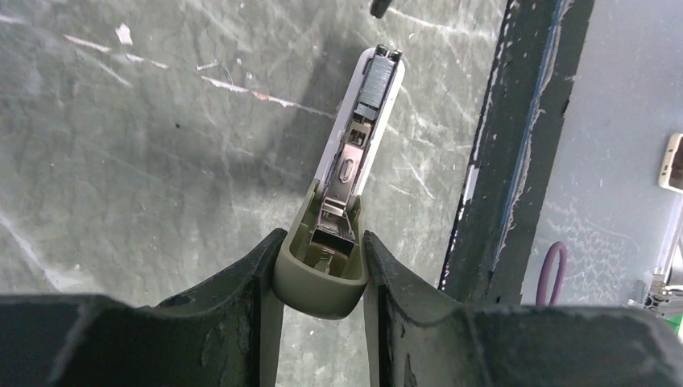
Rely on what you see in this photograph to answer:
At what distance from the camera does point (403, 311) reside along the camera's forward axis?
0.067m

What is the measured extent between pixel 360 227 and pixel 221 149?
0.096 metres

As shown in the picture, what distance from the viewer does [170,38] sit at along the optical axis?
172 mm

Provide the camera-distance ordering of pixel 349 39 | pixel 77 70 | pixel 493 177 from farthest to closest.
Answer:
1. pixel 493 177
2. pixel 349 39
3. pixel 77 70

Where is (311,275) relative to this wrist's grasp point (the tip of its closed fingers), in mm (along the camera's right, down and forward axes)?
(-2, 6, -48)

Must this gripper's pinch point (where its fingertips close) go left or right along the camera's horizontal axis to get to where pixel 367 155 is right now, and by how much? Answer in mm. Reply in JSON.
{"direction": "right", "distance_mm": 21}

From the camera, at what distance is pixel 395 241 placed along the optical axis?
271 mm

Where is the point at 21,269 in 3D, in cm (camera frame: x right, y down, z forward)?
(-14.7, 3.4, 15.9)

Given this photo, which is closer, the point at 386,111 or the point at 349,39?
the point at 386,111

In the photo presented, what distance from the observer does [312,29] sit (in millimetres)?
208

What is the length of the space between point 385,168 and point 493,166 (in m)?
0.120

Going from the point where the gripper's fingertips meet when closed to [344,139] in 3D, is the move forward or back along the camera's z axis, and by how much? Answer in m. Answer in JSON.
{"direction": "forward", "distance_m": 0.034}

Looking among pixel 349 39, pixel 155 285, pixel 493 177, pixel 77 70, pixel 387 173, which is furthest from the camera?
pixel 493 177

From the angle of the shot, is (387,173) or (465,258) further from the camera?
(465,258)

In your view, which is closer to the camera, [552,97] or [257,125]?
[257,125]

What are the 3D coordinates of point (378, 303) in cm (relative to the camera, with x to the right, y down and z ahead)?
(1.0, 2.7, 8.7)

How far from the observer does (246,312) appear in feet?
0.264

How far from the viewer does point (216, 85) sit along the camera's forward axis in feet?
0.612

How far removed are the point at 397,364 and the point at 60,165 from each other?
17.6 cm

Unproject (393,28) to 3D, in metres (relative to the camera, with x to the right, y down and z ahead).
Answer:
(0.036, -0.113, 0.235)

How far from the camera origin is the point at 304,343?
0.805 feet

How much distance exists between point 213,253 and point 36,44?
126 mm

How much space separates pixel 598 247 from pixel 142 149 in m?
0.515

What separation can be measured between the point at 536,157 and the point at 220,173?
0.965 ft

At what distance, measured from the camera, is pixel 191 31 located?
0.176 m

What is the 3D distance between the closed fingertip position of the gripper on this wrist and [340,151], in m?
0.052

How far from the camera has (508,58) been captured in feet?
0.977
